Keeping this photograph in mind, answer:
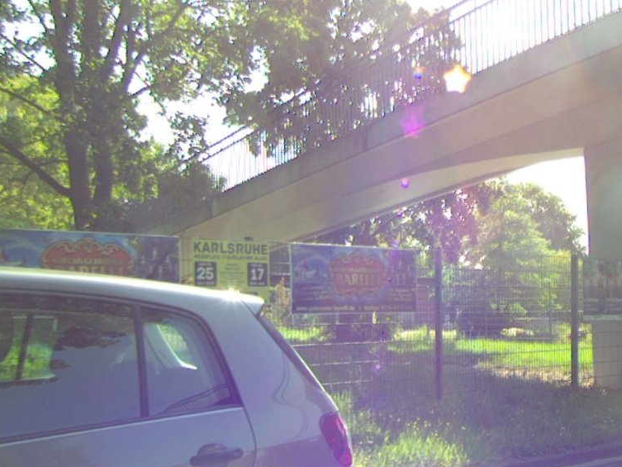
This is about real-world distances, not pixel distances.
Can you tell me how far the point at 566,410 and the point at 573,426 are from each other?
0.86m

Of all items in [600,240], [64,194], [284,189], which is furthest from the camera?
[284,189]

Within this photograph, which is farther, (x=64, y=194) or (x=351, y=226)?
(x=351, y=226)

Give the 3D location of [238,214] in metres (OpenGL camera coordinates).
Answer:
(-1.69, 0.41, -20.06)

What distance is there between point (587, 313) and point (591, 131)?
3389 millimetres

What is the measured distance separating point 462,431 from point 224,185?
13.0 meters

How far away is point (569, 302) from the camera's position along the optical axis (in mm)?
10605

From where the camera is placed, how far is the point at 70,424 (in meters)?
3.90

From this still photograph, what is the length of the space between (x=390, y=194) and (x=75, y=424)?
48.2 feet

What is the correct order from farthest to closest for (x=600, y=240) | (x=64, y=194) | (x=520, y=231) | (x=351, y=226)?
(x=520, y=231), (x=351, y=226), (x=64, y=194), (x=600, y=240)

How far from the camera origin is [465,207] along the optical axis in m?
22.0

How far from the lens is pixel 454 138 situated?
1458 cm

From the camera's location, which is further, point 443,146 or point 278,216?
point 278,216

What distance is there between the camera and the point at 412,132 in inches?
561

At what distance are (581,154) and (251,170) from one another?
766 centimetres

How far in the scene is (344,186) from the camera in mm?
17436

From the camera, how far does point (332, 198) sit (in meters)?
18.2

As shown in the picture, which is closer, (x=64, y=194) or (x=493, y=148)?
(x=493, y=148)

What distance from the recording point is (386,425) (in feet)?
25.2

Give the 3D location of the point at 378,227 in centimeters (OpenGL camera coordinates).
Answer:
(213, 17, -2516)

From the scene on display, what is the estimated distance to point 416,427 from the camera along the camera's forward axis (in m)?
7.86

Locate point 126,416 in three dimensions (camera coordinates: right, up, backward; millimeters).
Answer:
(-775, -749, -3515)

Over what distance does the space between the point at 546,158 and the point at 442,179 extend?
2736mm
